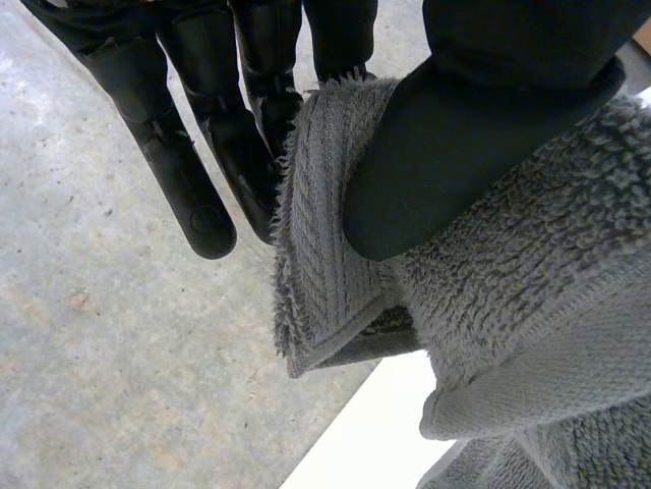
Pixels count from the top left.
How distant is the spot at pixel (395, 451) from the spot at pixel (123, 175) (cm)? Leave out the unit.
57.8
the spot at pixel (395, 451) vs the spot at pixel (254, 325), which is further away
spot at pixel (254, 325)
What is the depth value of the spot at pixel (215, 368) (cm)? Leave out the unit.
61.0
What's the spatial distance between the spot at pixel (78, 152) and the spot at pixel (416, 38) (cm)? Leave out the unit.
74.2
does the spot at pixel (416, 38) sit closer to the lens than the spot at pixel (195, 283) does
Nope.
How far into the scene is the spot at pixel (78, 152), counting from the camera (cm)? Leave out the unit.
64.3
